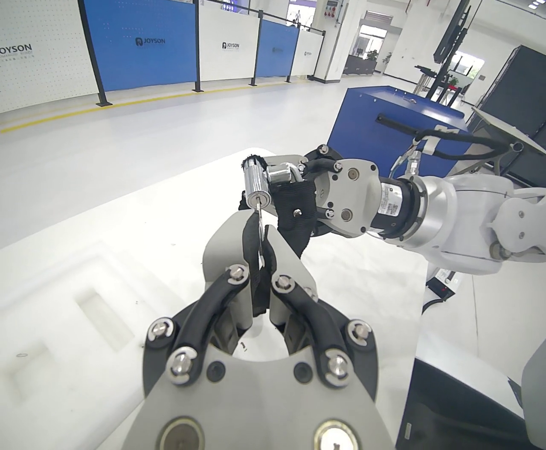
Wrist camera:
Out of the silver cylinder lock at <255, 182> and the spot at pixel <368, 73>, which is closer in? silver cylinder lock at <255, 182>
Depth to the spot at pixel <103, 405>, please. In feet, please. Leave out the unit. 0.6
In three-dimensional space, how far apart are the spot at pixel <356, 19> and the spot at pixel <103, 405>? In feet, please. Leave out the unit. 21.8
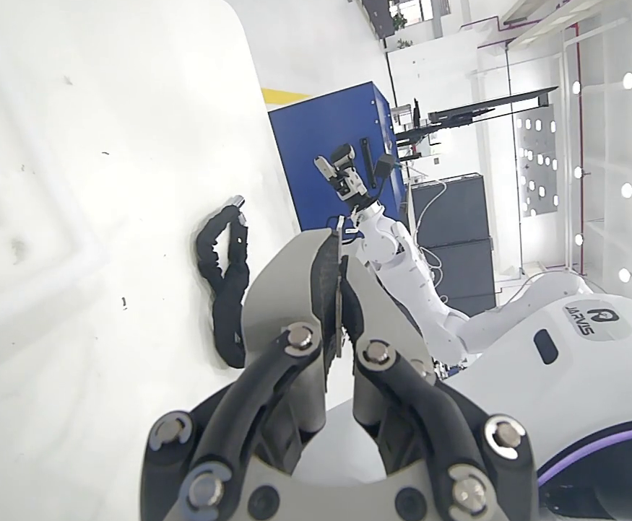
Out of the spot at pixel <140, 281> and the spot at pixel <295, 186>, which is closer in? spot at pixel <140, 281>
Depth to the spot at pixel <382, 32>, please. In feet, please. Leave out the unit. 20.8
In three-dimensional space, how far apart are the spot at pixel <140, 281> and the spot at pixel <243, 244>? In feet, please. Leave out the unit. 0.6
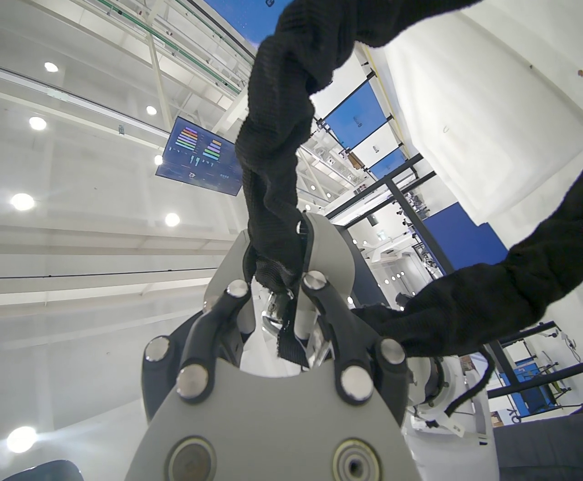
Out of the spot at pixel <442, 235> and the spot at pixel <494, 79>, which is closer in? spot at pixel <494, 79>
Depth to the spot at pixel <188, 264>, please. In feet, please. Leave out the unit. 13.6
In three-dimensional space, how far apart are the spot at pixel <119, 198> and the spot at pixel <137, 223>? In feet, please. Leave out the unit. 1.6
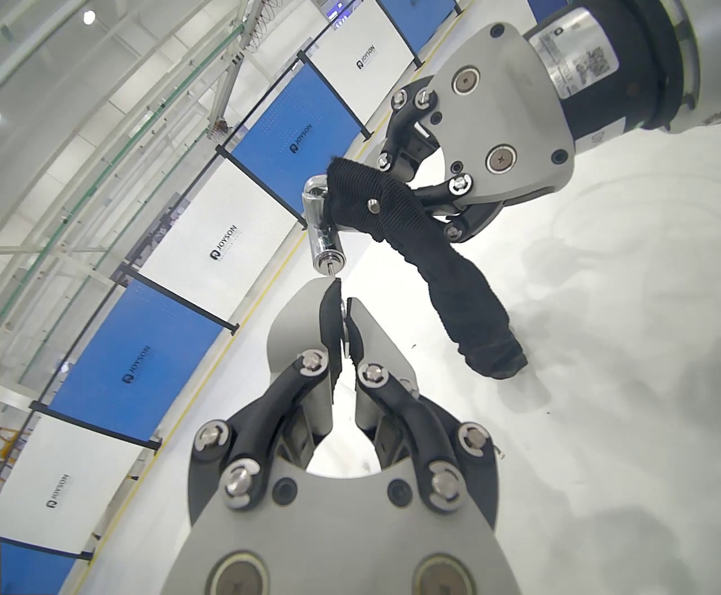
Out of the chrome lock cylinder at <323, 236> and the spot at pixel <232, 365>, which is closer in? chrome lock cylinder at <323, 236>
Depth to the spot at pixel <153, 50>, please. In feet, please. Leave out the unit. 12.9
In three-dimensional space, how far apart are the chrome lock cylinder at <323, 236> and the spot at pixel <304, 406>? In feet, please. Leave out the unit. 0.3
